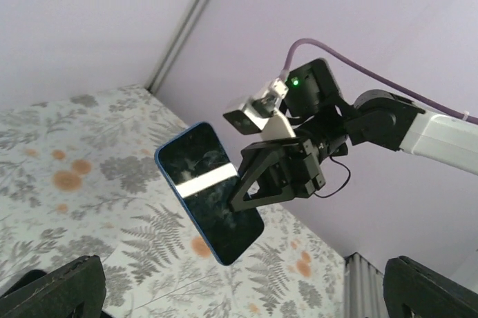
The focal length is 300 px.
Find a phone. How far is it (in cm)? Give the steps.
Position in the image: (197, 169)
Edges: (178, 135), (246, 248)
Apparent span = sqrt((246 - 178)^2 + (248 - 135)^2) = 132 px
Real span ≈ 14.4 cm
Depth = focal length * real span / apparent span = 300 * 14.4 / 132 = 32.7 cm
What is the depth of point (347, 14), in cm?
63.2
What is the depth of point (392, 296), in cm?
9.0
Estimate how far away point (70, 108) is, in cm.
56.5
